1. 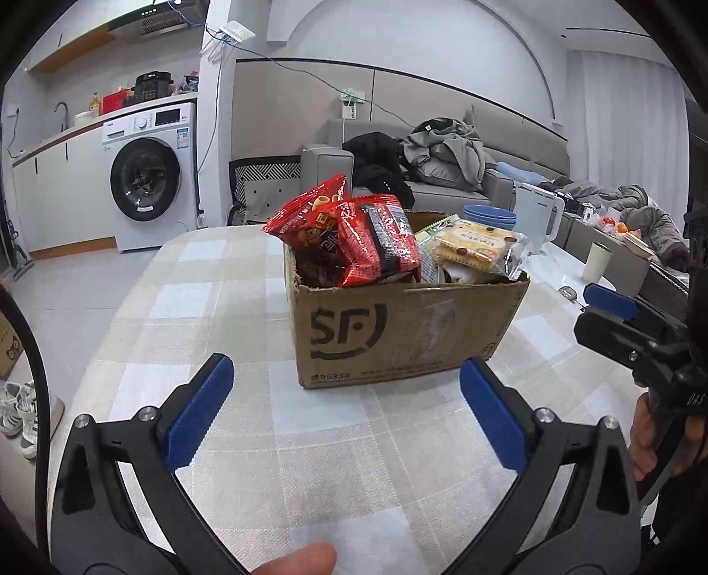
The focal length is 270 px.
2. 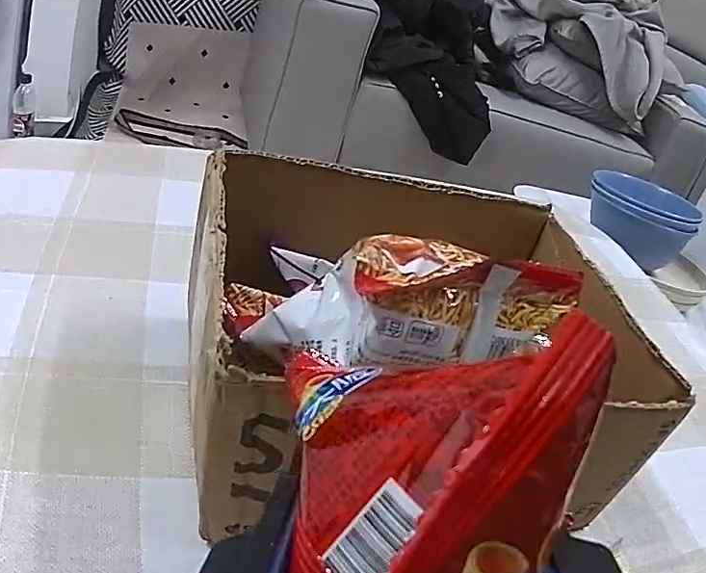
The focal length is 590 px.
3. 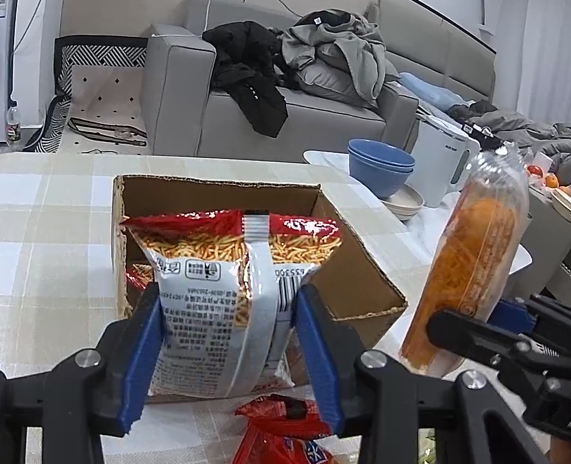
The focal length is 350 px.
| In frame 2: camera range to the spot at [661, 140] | 235 cm. |
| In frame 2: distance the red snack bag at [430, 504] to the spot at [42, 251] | 50 cm. |
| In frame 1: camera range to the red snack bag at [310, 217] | 24 cm. |
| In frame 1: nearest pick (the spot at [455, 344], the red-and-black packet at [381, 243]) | The red-and-black packet at [381, 243]. |
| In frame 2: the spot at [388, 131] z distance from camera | 197 cm. |
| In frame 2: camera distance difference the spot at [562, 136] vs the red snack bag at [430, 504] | 205 cm. |
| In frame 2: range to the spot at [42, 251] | 48 cm. |
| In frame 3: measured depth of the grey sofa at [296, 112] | 209 cm. |
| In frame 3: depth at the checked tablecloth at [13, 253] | 37 cm. |
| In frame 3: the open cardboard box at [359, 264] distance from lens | 39 cm. |
